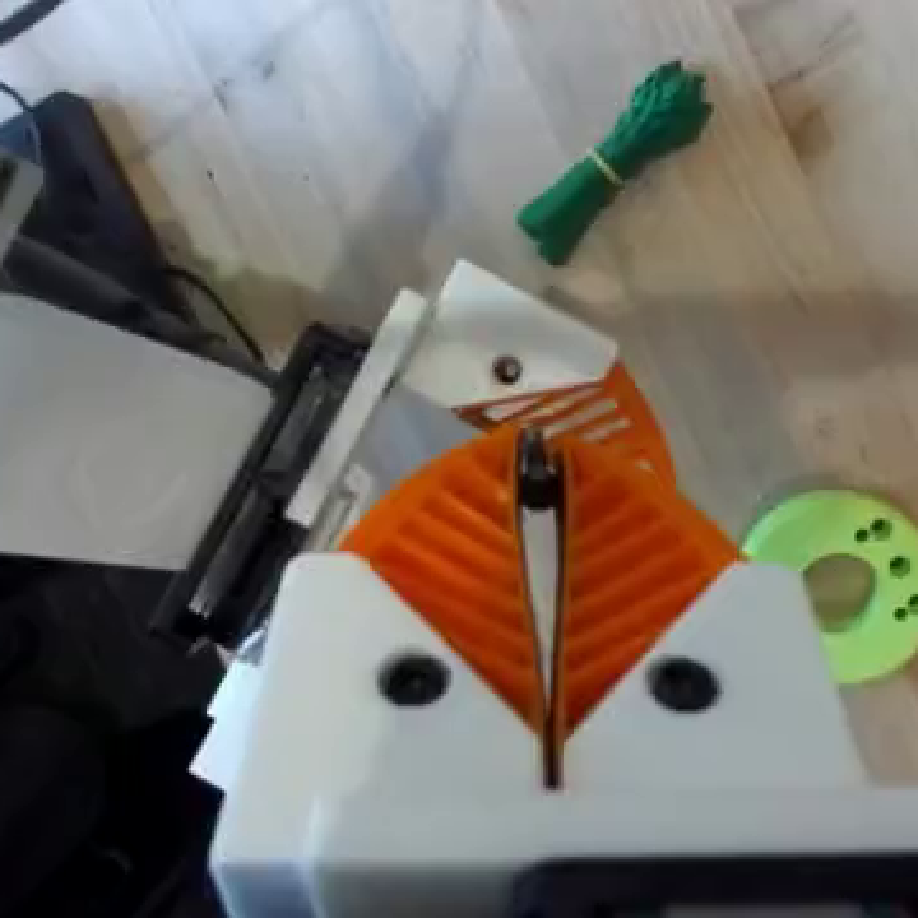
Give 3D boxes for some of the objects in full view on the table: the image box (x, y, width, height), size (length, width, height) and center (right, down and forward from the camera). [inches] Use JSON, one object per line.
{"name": "green yarn bundle", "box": [518, 61, 193, 204], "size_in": [3.8, 1.2, 1.1], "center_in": [2.7, -5.0, 15.9]}

